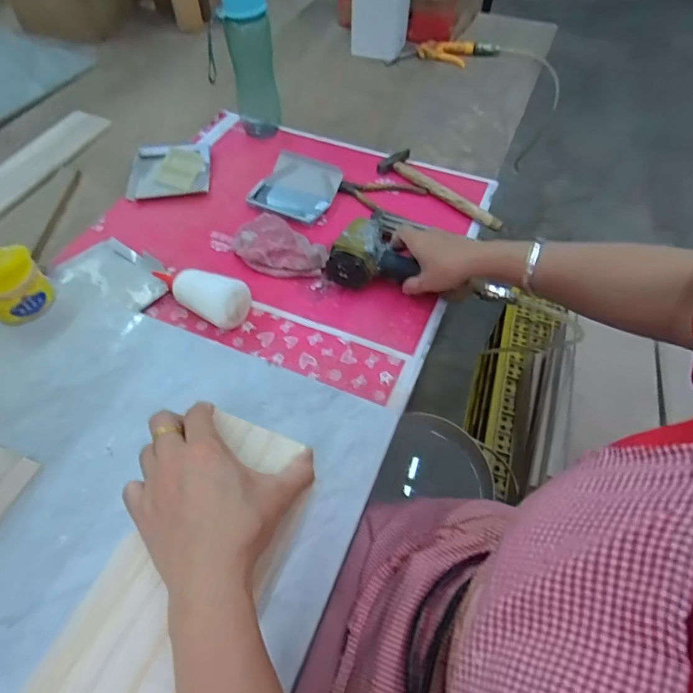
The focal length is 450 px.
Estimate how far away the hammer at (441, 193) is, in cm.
77.1
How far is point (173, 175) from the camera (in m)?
0.771
